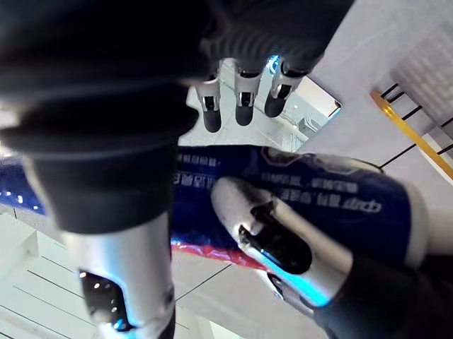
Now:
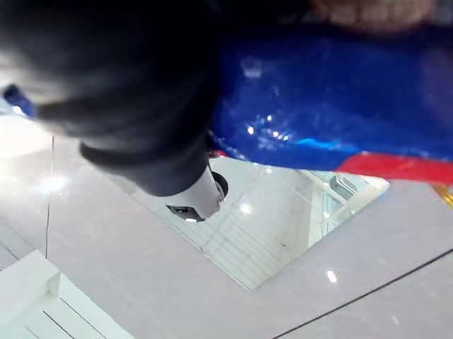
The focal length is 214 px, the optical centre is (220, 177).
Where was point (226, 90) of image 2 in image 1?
moved
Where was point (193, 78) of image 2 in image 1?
moved
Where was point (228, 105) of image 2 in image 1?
moved
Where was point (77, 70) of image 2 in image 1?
on the gripper
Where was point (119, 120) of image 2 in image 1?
moved
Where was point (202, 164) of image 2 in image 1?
on the gripper
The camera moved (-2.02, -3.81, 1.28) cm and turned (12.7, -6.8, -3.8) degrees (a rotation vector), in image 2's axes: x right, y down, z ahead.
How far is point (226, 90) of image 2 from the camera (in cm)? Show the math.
Match in image 1: it moved, so can't triangulate
Estimated depth: about 7.4 cm
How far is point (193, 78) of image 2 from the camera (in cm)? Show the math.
Match in image 1: it moved, so can't triangulate
Estimated depth: about 6.7 cm
